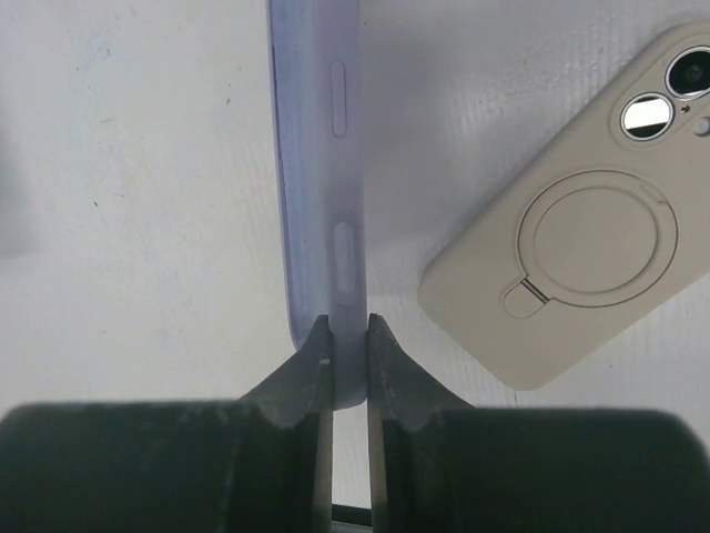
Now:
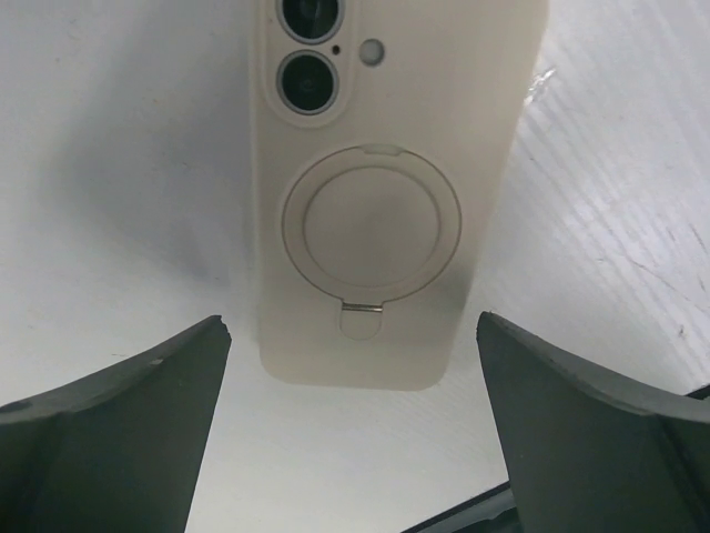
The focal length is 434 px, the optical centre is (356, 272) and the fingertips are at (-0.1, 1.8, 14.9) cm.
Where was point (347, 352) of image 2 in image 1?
[491, 317]
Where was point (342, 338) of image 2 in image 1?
[498, 304]
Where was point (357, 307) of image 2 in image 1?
[532, 288]
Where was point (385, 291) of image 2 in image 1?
[560, 291]
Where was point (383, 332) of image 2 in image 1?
[531, 320]
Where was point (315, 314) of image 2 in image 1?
[497, 273]
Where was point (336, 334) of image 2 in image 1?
[496, 299]
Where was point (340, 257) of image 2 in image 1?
[555, 243]
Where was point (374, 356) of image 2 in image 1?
[506, 335]
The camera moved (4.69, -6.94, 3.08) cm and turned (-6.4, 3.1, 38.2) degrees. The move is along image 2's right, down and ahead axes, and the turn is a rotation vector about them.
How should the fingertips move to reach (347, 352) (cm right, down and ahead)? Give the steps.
In image 1: (491, 317)
Lens distortion: small
Corrected for the turn = (491, 317) rotated by (6.4, -3.1, -38.2) degrees = (451, 187)
Disparity in y = 187 - 352 = -165 px
Pixels from centre = 187 - 272 = -85 px
Depth = (focal length × move down - pixels from centre × move ahead) / disparity = (434 × (-6.94) - (-85) × 3.08) / (-165) = (-3011.96 - (-261.8)) / (-165) = -2750.16 / (-165) = 16.7 cm
Right of the camera = (x - centre x) × depth / focal length = (347 - 356) × 16.7 / 434 = -0.3 cm
Down from the camera = (y - centre y) × depth / focal length = (352 - 272) × 16.7 / 434 = 3.1 cm
Offset = (right, down, depth) - fingertips = (-0.3, 3.1, 16.7) - (-0.1, 1.8, 14.9) = (-0.2, 1.3, 1.8) cm
Would the fingertips close on that exact spot? no
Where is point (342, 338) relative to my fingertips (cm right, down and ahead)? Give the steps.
In image 1: (498, 304)
Lens distortion: small
Corrected for the turn = (498, 304) rotated by (6.4, -3.1, -38.2) degrees = (449, 172)
Disparity in y = 172 - 338 = -166 px
Pixels from centre = 172 - 272 = -100 px
Depth = (focal length × move down - pixels from centre × move ahead) / disparity = (434 × (-6.94) - (-100) × 3.08) / (-166) = (-3011.96 - (-308)) / (-166) = -2703.96 / (-166) = 16.3 cm
Right of the camera = (x - centre x) × depth / focal length = (342 - 356) × 16.3 / 434 = -0.5 cm
Down from the camera = (y - centre y) × depth / focal length = (338 - 272) × 16.3 / 434 = 2.5 cm
Offset = (right, down, depth) - fingertips = (-0.5, 2.5, 16.3) - (-0.1, 1.8, 14.9) = (-0.4, 0.7, 1.4) cm
Would the fingertips close on that exact spot? maybe
